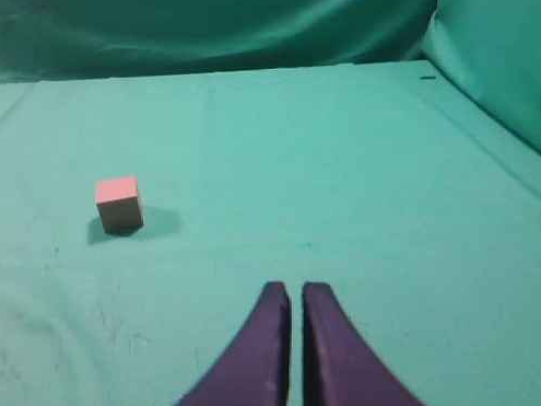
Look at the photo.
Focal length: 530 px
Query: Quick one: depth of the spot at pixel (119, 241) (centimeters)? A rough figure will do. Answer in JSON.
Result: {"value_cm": 43}
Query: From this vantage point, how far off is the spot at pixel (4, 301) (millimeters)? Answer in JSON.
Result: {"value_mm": 382}
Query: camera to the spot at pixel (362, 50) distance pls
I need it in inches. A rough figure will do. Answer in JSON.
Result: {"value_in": 28}
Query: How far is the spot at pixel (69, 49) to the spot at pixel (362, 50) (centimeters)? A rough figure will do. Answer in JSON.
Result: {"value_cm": 37}
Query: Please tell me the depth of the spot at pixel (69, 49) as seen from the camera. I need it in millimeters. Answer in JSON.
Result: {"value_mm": 668}
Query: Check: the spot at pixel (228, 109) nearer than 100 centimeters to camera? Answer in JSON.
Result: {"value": true}
